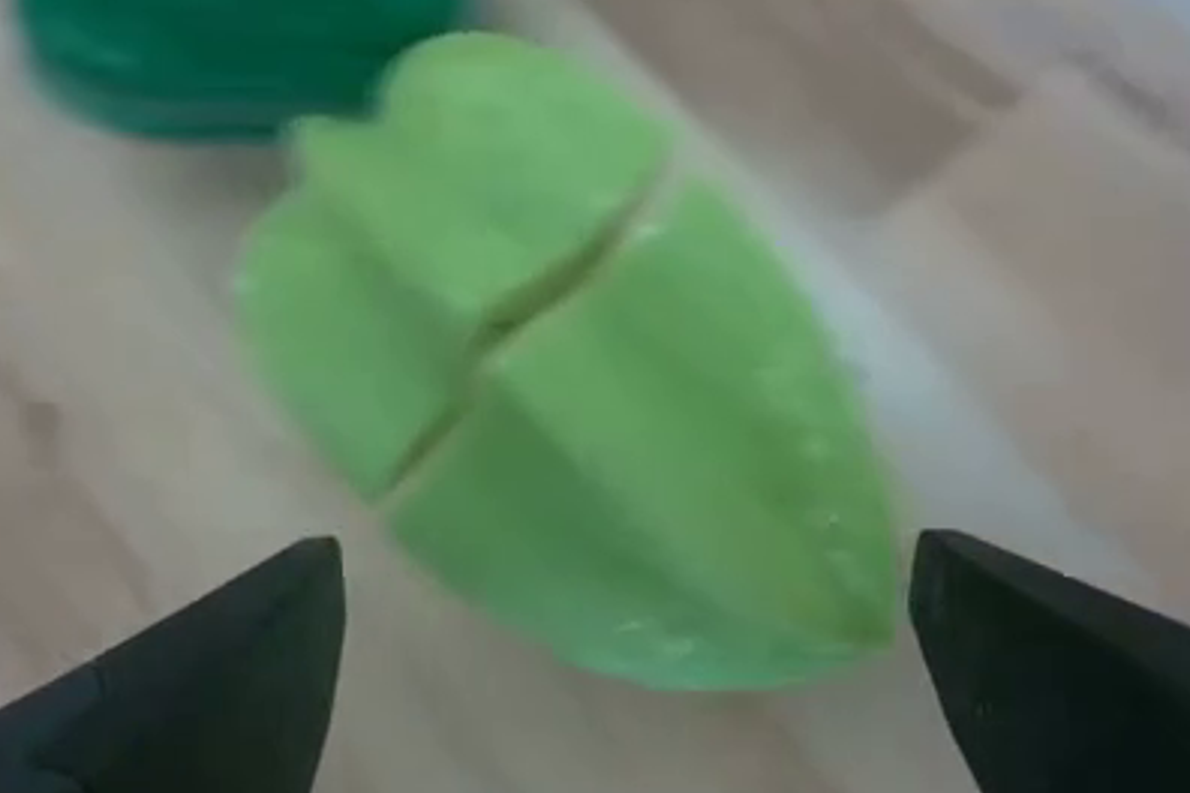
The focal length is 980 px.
Q: How much jaw opening does the light green ridged fruit require?
a) 0.046 metres b) 0.076 metres c) 0.201 metres d) 0.123 metres
A: a
Q: What's the span of the light green ridged fruit along its longest direction?
a) 0.073 metres b) 0.038 metres
A: a
Q: From the camera, how far is the light green ridged fruit?
a) 0.136 metres b) 0.057 metres c) 0.088 metres
A: c
